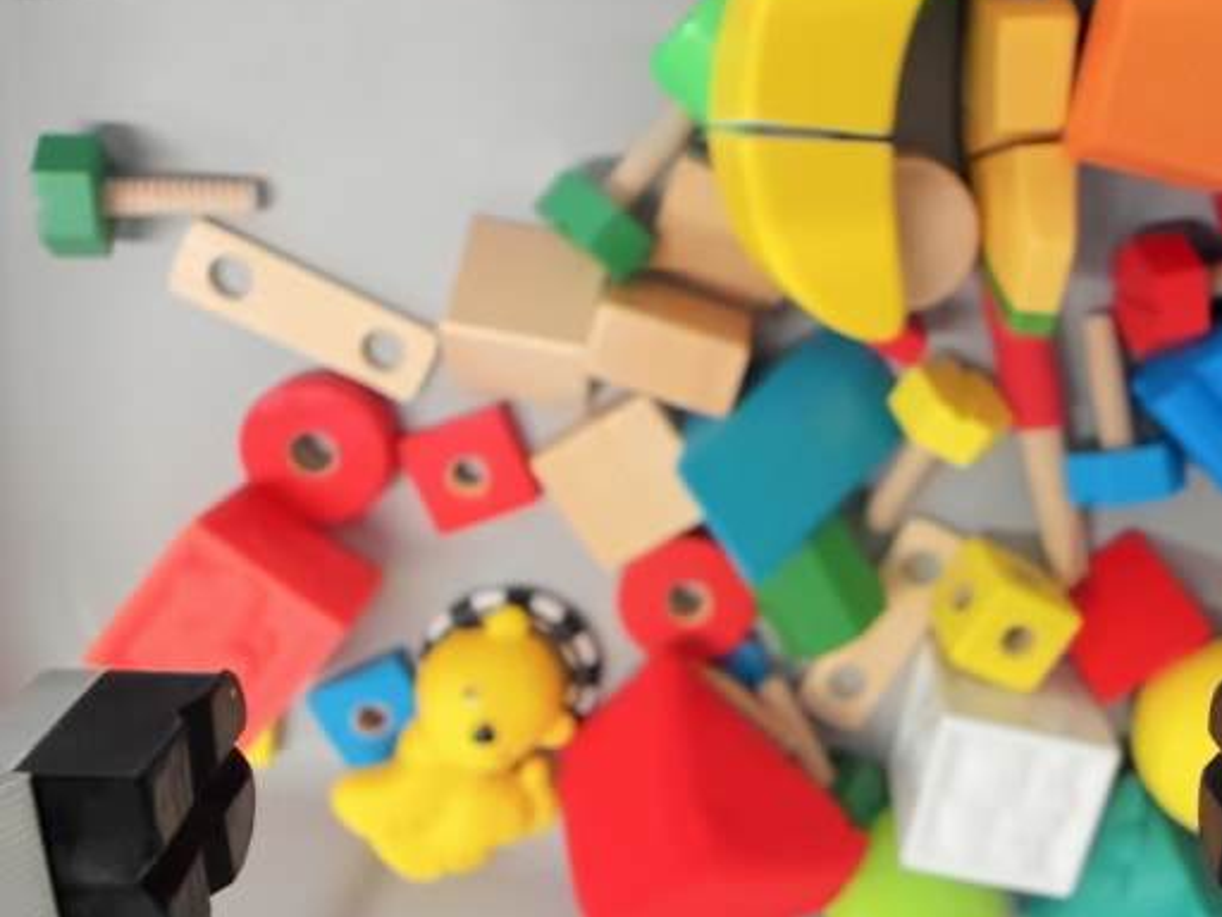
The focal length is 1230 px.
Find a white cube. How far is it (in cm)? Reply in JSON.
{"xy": [998, 770], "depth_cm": 36.8}
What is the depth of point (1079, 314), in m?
0.379
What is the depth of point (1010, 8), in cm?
31.5
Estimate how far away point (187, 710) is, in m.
0.103
